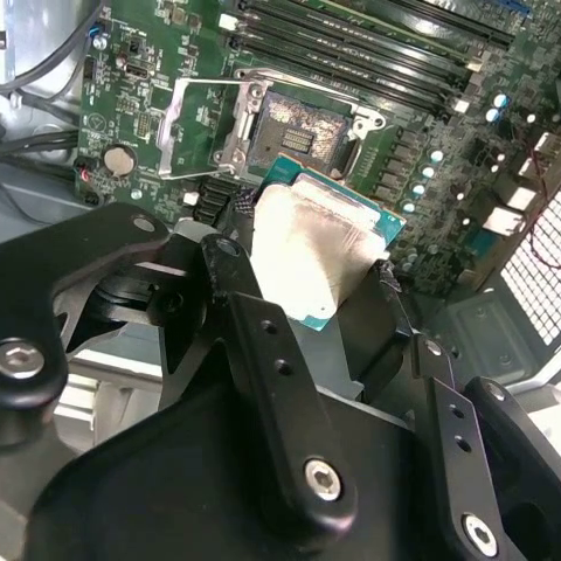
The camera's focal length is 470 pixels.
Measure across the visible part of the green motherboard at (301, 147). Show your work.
Actual size ≈ 30.0 cm
Endpoints: (80, 147), (523, 147)
Size in pixels = 523 - 80 = 443 px
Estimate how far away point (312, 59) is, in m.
0.282
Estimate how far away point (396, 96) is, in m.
0.294
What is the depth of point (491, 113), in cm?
29.1
